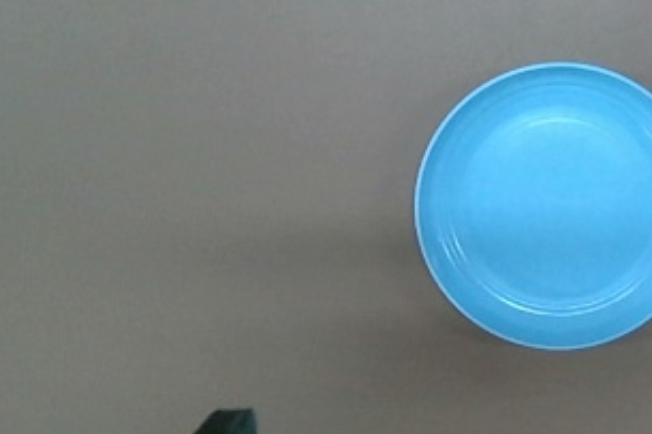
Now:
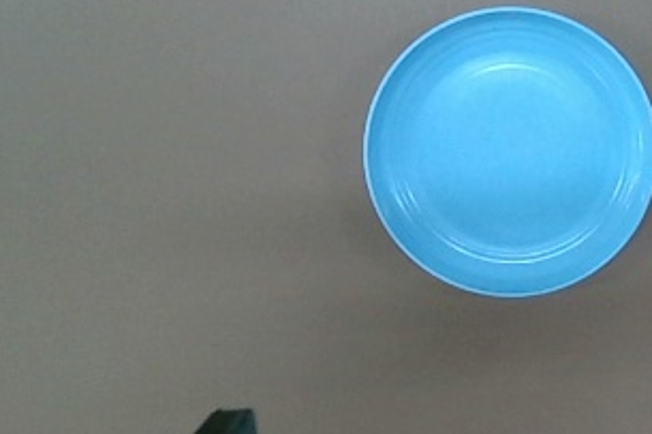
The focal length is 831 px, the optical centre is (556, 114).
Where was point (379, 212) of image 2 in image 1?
[425, 257]
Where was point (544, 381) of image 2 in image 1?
out of view
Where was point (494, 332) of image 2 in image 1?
[529, 383]
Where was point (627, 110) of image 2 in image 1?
out of view
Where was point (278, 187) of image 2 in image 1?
[325, 225]
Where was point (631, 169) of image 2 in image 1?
out of view
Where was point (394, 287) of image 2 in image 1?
[432, 332]
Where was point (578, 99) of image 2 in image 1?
[627, 156]
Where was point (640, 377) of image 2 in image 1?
out of view
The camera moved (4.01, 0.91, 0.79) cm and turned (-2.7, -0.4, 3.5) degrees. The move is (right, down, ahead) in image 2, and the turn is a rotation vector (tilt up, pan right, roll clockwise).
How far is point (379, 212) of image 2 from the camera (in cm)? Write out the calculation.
Same point in image 1: (425, 257)
Lens distortion: small
With the camera's turn undone = (425, 257) rotated by (2.7, 0.4, -3.5) degrees = (440, 224)
Disparity in x = 440 − 379 = 61 px
Pixels from centre = 440 − 556 = -116 px
Depth = (focal length × move right − pixels from centre × move ahead) / disparity = (831 × 4.01 − (-116) × 0.79) / 61 = (3332.31 − (-91.64)) / 61 = 3423.95 / 61 = 56.1 cm
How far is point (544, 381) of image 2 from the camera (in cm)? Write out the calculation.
Same point in image 1: out of view, so can't triangulate
Depth by eye ≈ 60.3 cm
